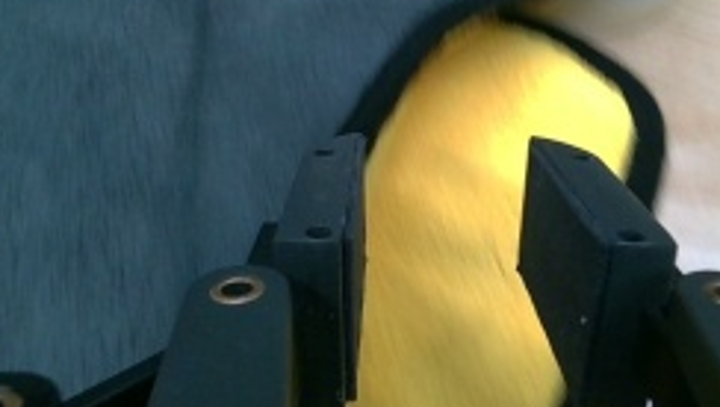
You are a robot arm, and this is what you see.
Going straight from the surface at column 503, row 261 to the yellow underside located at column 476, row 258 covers 0.6 cm.
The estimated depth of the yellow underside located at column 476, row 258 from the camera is 13.4 cm.
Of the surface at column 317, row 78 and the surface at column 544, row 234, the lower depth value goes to the surface at column 544, row 234.
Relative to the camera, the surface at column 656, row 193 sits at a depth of 14.1 cm.
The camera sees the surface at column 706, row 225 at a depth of 13.7 cm.
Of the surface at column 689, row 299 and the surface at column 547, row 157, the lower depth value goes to the surface at column 689, row 299.
